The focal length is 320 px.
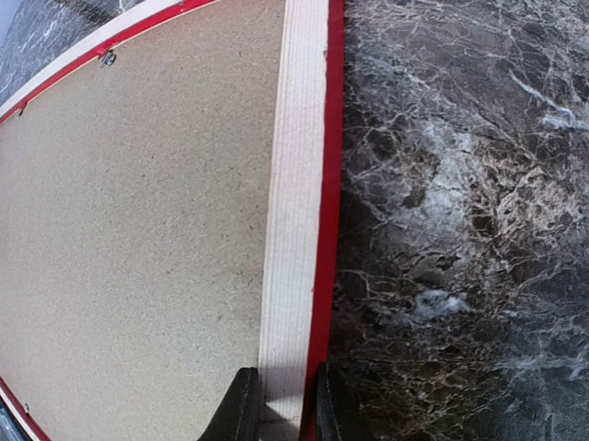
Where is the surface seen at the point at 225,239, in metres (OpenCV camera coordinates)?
(-0.022, 0.007, 0.112)

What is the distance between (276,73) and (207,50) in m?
0.038

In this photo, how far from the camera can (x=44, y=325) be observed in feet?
0.551

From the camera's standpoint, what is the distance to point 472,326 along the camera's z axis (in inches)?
3.20

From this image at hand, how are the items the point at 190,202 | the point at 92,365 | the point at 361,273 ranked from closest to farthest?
1. the point at 361,273
2. the point at 190,202
3. the point at 92,365

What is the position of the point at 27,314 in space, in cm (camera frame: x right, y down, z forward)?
(-20.2, 7.3, 18.0)

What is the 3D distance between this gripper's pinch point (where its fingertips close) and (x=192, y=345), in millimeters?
44

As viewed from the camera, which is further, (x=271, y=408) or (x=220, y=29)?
(x=220, y=29)

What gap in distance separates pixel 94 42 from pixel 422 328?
23.0 centimetres

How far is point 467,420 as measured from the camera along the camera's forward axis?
0.078 metres

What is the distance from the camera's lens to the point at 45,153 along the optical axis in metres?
0.175

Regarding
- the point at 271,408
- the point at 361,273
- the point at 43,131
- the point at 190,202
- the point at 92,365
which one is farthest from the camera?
the point at 43,131

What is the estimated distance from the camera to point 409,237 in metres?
0.092

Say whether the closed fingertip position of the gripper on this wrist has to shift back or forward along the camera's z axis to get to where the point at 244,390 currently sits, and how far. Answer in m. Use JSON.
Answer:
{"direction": "back", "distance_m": 0.018}

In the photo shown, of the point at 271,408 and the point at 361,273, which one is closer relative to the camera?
the point at 271,408

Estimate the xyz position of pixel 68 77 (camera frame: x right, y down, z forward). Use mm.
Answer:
(-156, -103, 173)

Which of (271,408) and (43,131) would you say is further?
(43,131)

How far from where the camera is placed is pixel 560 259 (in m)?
0.071

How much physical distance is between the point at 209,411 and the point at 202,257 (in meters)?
0.066

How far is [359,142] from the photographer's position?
0.100m

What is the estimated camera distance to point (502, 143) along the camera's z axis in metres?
0.080

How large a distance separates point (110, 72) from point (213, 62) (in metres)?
0.078

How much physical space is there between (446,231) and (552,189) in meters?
0.039

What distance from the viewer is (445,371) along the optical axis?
83 millimetres

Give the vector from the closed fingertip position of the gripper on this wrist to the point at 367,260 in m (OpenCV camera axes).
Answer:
(0.025, -0.040, 0.003)

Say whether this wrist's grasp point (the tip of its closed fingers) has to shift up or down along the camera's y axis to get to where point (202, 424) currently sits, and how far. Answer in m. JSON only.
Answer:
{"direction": "down", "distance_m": 0.037}

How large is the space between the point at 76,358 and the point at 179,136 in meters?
0.149
